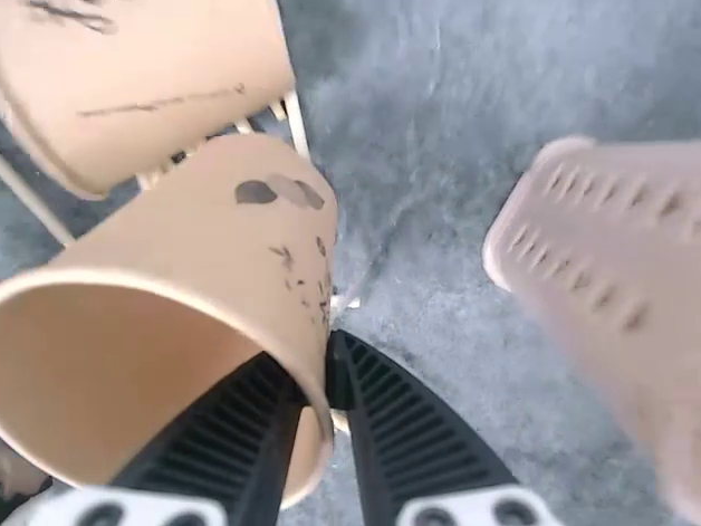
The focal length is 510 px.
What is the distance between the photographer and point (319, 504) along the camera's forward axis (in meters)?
0.273

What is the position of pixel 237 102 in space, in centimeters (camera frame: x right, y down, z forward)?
(-4.4, -6.3, 19.6)

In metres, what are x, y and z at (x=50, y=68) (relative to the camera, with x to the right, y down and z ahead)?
(-0.092, -0.060, 0.155)

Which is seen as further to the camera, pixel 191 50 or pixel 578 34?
pixel 578 34

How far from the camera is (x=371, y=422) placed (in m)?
0.098

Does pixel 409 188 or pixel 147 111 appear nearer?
pixel 147 111

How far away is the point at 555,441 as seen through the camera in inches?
10.38

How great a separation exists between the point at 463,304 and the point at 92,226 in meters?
0.188

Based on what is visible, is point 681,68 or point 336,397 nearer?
point 336,397

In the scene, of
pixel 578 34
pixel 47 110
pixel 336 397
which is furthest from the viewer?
pixel 578 34

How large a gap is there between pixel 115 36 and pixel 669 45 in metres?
0.225

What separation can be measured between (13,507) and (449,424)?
28.5 cm

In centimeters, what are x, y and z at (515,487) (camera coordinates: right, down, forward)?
(2.6, 3.5, 8.0)

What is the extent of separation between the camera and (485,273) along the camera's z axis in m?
0.246

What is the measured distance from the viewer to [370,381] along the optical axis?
0.110m

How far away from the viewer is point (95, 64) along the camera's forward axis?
0.526 feet

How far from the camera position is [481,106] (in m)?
0.231

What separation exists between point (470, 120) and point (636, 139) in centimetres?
7.6

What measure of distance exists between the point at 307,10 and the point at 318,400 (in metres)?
0.183

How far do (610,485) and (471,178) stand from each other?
0.177 m

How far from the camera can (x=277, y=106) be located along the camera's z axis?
0.229 m

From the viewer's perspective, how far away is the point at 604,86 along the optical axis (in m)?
0.227

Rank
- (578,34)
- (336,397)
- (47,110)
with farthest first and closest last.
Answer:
(578,34), (47,110), (336,397)
